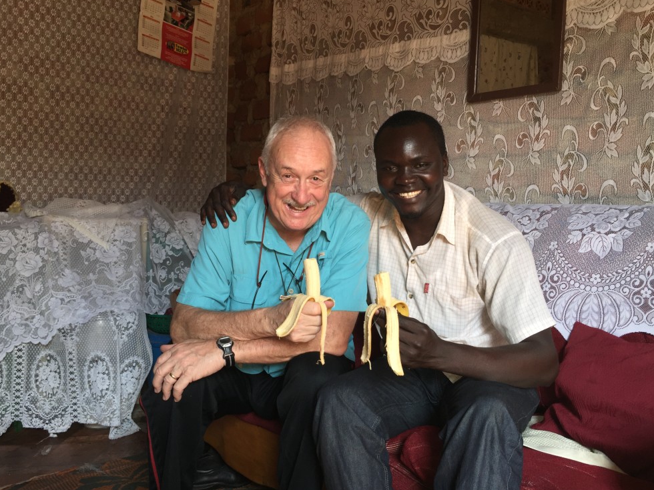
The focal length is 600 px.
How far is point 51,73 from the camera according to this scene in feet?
9.63

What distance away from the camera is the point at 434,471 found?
140 centimetres

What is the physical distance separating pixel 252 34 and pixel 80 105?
111 cm

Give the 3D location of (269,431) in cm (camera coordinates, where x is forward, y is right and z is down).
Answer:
(177, -17, 55)

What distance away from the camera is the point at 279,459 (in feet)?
5.28

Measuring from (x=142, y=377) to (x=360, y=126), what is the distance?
1.53 m

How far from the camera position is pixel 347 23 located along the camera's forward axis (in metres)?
2.98

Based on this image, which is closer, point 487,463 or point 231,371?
point 487,463

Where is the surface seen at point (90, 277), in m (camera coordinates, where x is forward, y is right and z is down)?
(2.48, -0.98, 0.14)

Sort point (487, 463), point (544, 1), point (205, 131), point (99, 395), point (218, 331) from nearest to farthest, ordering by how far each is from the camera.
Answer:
point (487, 463) → point (218, 331) → point (544, 1) → point (99, 395) → point (205, 131)

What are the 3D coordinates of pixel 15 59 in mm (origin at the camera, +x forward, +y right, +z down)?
(2828, -1476, -878)

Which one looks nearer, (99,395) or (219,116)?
(99,395)

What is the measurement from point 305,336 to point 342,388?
16 cm

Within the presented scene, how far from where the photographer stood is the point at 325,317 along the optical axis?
1.41 metres

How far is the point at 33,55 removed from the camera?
113 inches

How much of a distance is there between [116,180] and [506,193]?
2.05 metres

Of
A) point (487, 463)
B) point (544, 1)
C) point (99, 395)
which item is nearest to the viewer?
point (487, 463)

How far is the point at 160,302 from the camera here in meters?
2.85

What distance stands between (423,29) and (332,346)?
5.09 ft

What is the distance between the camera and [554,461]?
4.51 feet

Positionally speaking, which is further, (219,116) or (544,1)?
(219,116)

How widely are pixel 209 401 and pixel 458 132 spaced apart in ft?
4.78

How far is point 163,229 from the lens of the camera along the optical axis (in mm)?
2859
